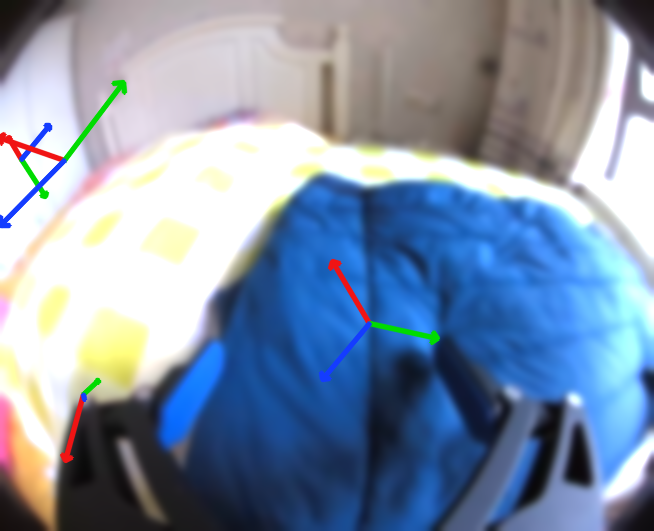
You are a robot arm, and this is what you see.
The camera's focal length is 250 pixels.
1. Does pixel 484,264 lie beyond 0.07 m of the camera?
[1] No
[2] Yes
[2] Yes
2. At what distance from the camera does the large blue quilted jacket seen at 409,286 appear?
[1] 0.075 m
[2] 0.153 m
[2] 0.153 m
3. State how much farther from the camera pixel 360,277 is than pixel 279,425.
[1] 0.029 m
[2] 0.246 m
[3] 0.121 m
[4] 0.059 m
[4] 0.059 m
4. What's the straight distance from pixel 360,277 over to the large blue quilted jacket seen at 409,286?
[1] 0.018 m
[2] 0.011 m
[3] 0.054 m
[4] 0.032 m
[4] 0.032 m
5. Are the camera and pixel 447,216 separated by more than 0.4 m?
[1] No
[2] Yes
[1] No
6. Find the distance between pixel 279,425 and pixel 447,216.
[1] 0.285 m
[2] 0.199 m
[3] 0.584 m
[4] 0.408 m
[2] 0.199 m
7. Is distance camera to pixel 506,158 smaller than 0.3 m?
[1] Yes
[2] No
[2] No
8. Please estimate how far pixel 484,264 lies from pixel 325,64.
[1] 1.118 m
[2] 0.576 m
[1] 1.118 m
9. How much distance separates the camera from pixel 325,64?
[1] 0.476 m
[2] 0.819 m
[2] 0.819 m
